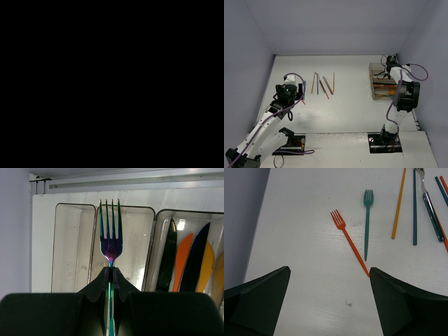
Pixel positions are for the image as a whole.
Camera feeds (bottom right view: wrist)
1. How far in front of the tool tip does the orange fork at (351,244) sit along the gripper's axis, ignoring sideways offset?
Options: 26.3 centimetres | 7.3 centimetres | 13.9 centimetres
13.9 centimetres
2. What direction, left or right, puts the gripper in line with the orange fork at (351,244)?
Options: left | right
right
